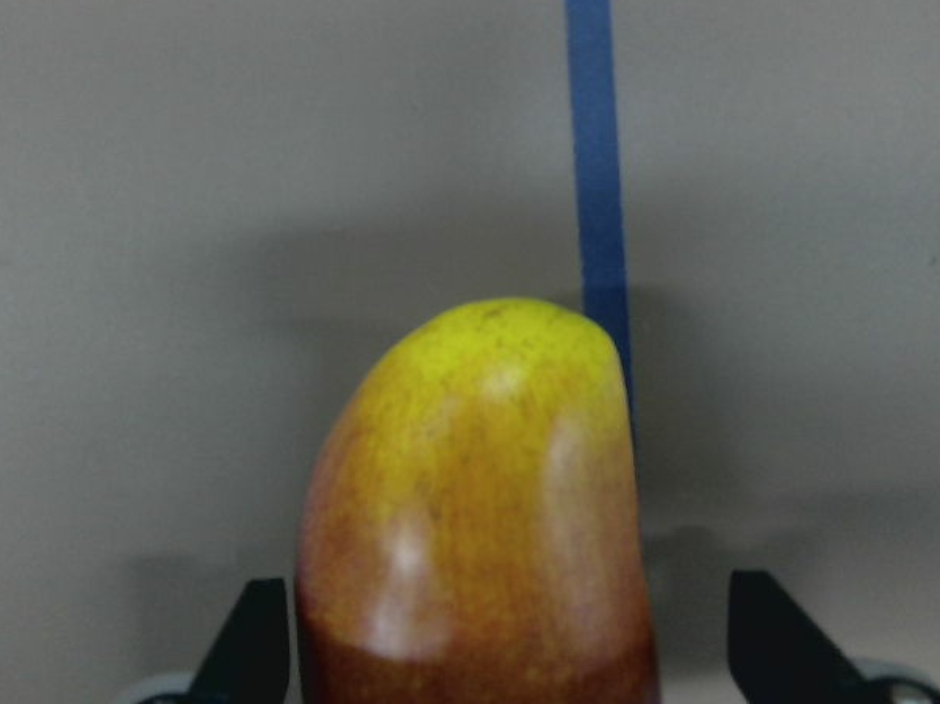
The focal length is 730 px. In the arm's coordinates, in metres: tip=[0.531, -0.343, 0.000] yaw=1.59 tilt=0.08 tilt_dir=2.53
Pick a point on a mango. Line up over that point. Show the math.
Mango: pixel (474, 485)
Going straight down, the gripper lands at: (500, 583)
Offset right in the image ≈ -0.009 m
Offset up in the image ≈ 0.038 m
Image right, in the arm's axes = (cos(yaw), sin(yaw)) = (cos(1.59), sin(1.59)) = (-0.019, 1.000)
Image up, in the arm's axes = (-sin(yaw), cos(yaw)) = (-1.000, -0.019)
Move = offset right * image right + offset up * image up = -0.009 * (-0.019, 1.000) + 0.038 * (-1.000, -0.019) = (-0.038, -0.010) m
Goal = tip + move = (0.531, -0.343) + (-0.038, -0.010) = (0.493, -0.353) m
Distance to move = sqrt((-0.038)^2 + (-0.010)^2) = 0.039 m
Lined up before moving (within 0.02 m)? 0.039 >= 0.02, so no
